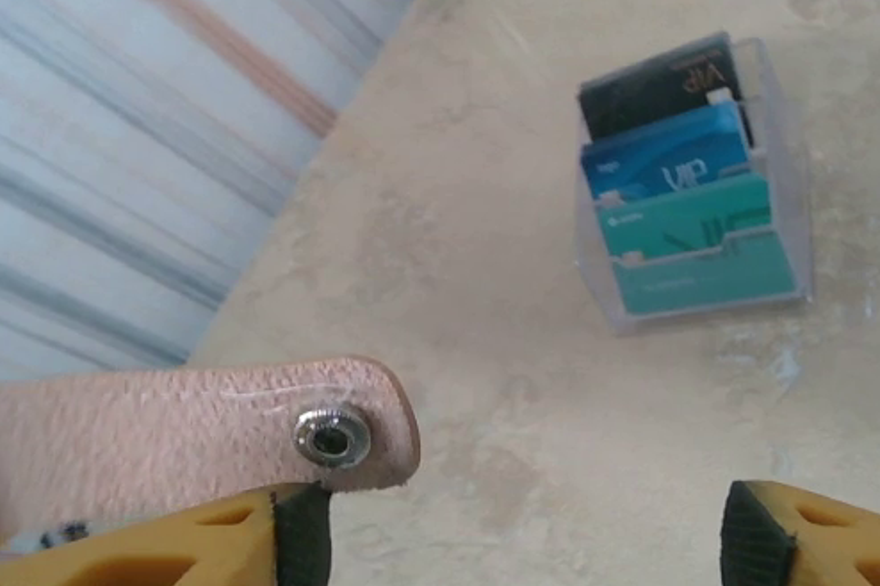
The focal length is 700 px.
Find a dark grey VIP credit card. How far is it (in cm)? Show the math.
Location: (668, 86)
Opposite edges: (581, 108), (732, 66)
Size in pixels = sqrt((732 - 581)^2 + (108 - 66)^2) = 157 px
Real size: about 8.3 cm
Depth = focal length * real size / size in pixels = 700 * 8.3 / 157 = 37.0 cm
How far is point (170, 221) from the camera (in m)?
0.695
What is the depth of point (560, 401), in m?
0.380
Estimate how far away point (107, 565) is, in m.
0.071
